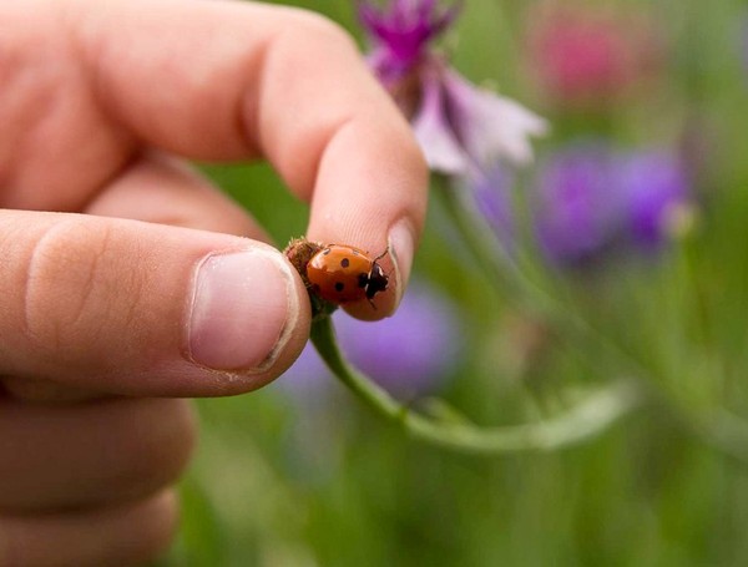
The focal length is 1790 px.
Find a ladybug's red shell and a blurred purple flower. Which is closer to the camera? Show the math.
Ladybug's red shell: at (344, 274), depth ~ 16.3 cm
Blurred purple flower: at (393, 347), depth ~ 29.0 cm
Compare the depths: 16.3 < 29.0
Closer: ladybug's red shell
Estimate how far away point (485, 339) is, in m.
0.299
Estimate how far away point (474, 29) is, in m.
0.359
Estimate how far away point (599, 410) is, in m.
0.238
